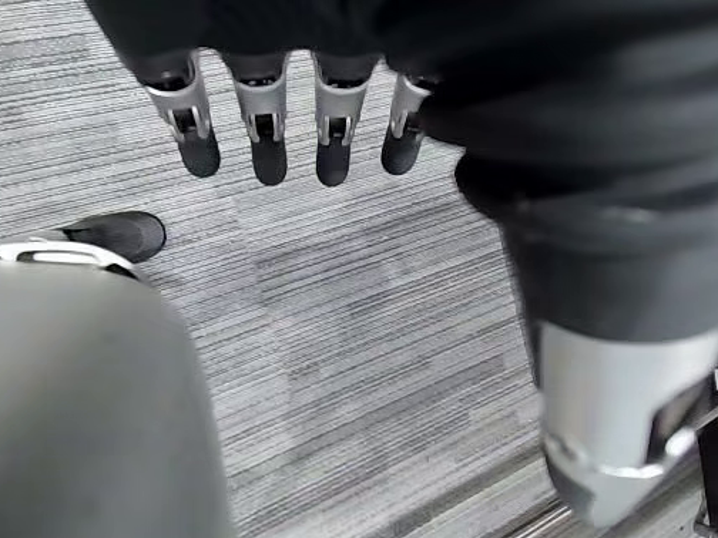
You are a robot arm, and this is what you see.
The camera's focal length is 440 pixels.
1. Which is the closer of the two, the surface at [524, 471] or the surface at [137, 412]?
the surface at [137, 412]
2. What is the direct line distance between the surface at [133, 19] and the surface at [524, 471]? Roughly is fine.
93 cm
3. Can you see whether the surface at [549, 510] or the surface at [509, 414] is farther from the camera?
the surface at [509, 414]
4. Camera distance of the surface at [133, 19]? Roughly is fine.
7 cm
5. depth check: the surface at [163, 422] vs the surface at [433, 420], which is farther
the surface at [433, 420]
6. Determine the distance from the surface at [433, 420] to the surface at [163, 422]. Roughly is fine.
66 cm
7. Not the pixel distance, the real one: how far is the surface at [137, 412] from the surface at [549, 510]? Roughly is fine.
64 cm
